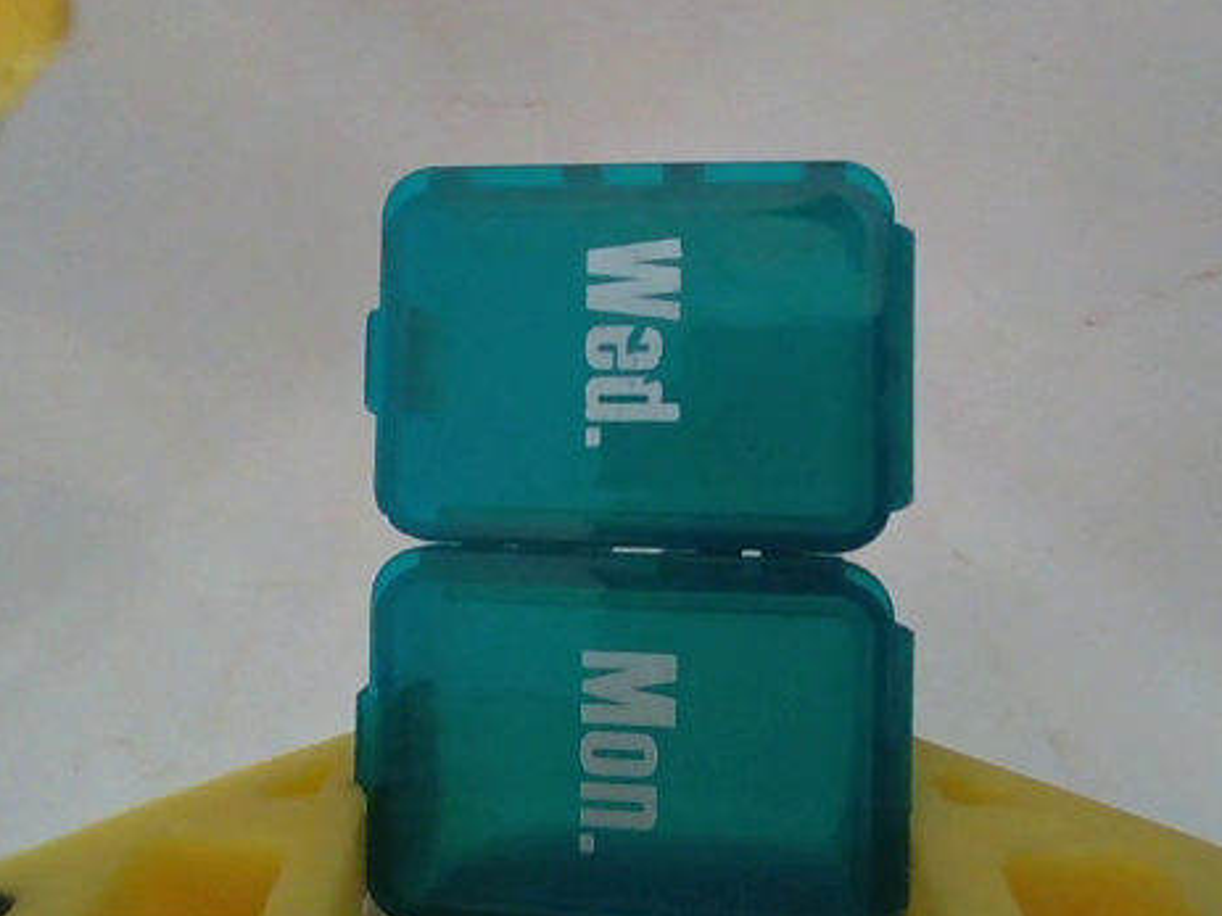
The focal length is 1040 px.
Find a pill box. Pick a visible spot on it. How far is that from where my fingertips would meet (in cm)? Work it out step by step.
Where the fingertips would meet: pixel (640, 787), depth ≈ 9.4 cm
Pill box: pixel (658, 357), depth ≈ 7.5 cm
Ahead = object depth - fingertip depth = 7.5 - 9.4 = -1.9 cm
Right of the fingertips ≈ 0.1 cm
Down from the fingertips ≈ -3.8 cm
Distance = √(ahead² + right² + down²) = √((-1.9)² + 0.1² + (-3.8)²) = 4.2 cm
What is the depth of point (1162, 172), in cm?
20.1
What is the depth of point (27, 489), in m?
0.308
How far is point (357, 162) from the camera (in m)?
0.285
